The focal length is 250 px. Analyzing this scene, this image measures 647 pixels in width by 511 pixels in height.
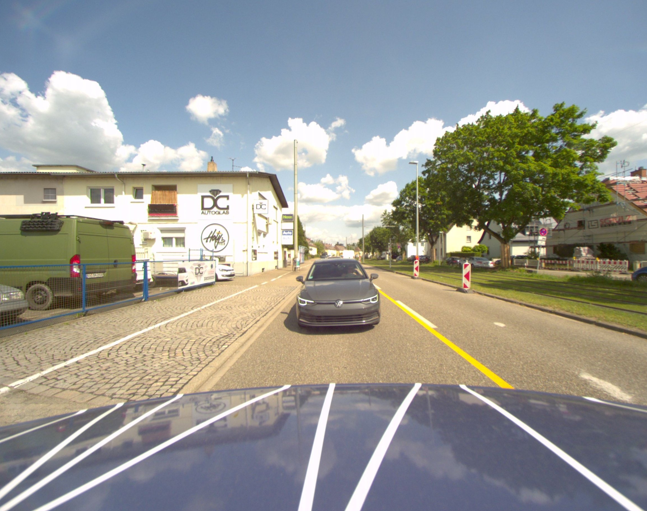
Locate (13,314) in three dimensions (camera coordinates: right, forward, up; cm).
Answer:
(-611, 525, -117)

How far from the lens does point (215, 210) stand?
59.6 ft

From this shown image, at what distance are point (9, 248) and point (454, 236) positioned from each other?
64.9m

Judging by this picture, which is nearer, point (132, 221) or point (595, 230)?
point (132, 221)

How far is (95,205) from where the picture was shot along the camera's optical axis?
1873 centimetres

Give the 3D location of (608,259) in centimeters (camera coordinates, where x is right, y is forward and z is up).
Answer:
(2849, 2420, -40)

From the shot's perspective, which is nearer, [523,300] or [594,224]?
[523,300]

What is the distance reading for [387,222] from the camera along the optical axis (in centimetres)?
5306

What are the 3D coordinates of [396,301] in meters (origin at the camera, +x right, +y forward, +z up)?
(2.53, 8.59, -1.58)

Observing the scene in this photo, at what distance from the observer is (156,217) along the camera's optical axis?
18.3 m

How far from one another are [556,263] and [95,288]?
35104mm

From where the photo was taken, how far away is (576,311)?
7.11 m

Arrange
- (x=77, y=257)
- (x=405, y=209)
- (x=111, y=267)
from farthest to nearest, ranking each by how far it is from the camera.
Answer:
(x=405, y=209) > (x=111, y=267) > (x=77, y=257)

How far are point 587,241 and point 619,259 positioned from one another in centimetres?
510

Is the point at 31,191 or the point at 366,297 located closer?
the point at 366,297

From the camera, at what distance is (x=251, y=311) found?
761 cm

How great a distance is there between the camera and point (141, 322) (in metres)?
6.29

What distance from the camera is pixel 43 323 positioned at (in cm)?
542

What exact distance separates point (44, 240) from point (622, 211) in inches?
1639

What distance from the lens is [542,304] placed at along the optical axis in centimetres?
806

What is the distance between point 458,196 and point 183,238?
23.1 m

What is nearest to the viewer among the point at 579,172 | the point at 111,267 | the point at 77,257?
the point at 77,257

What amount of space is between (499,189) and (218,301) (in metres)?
29.5
